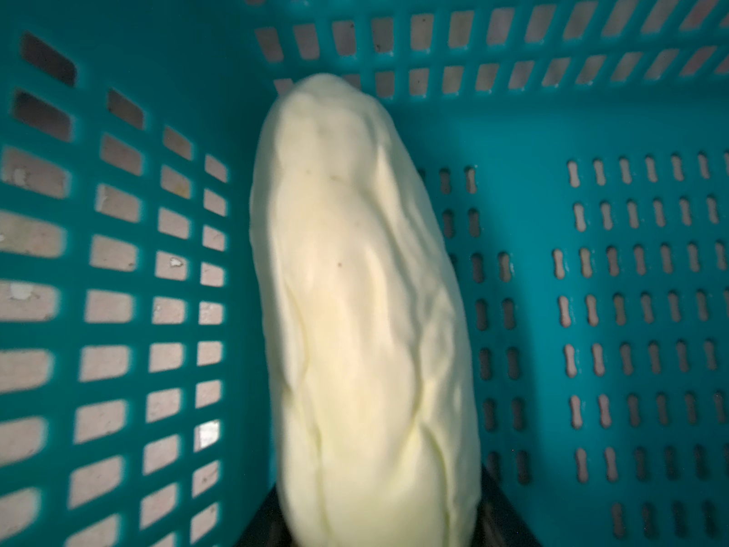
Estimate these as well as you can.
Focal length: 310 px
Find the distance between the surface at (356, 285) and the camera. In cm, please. The depth is 6.4 centimeters.
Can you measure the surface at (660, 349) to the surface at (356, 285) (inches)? Looks like 4.3 inches.
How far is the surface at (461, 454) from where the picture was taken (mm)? The surface at (461, 454) sits about 68 millimeters away.
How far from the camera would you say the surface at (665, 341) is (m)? The surface at (665, 341) sits about 0.099 meters away.
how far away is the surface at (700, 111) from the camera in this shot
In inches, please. I'd say 4.3 inches.
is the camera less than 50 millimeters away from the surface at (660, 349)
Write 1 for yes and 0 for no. 0
